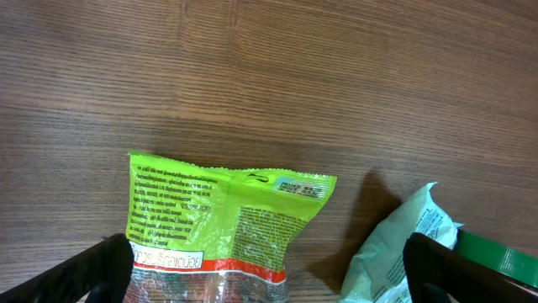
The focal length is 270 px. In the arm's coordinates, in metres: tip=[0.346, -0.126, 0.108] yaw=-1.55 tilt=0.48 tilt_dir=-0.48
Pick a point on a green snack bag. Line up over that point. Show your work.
Green snack bag: pixel (217, 219)
Spot straight below the gripper: (234, 197)
Gap right in the image ≈ -0.011 m
Gap up in the image ≈ -0.014 m
Image right, in the arm's axes = (cos(yaw), sin(yaw)) = (cos(-1.55), sin(-1.55)) = (0.021, -1.000)
Image up, in the arm's axes = (-sin(yaw), cos(yaw)) = (1.000, 0.021)
Move = gap right × image right + gap up × image up = -0.011 × (0.021, -1.000) + (-0.014) × (1.000, 0.021) = (-0.014, 0.011) m
Goal = tip + move = (0.346, -0.126) + (-0.014, 0.011) = (0.332, -0.115) m
Length of the move = √((-0.014)² + 0.011²) = 0.018 m
Already lined up (within 0.02 m)? 0.018 < 0.02, so yes
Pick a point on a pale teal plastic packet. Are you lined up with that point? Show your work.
Pale teal plastic packet: pixel (376, 280)
Spot straight below the gripper: (234, 197)
Gap right in the image ≈ 0.113 m
Gap up in the image ≈ -0.071 m
Image right, in the arm's axes = (cos(yaw), sin(yaw)) = (cos(-1.55), sin(-1.55)) = (0.021, -1.000)
Image up, in the arm's axes = (-sin(yaw), cos(yaw)) = (1.000, 0.021)
Move = gap right × image right + gap up × image up = 0.113 × (0.021, -1.000) + (-0.071) × (1.000, 0.021) = (-0.069, -0.114) m
Goal = tip + move = (0.346, -0.126) + (-0.069, -0.114) = (0.277, -0.240) m
Length of the move = √((-0.069)² + (-0.114)²) = 0.133 m
Lined up (within 0.02 m)? 0.133 ≥ 0.02, so no
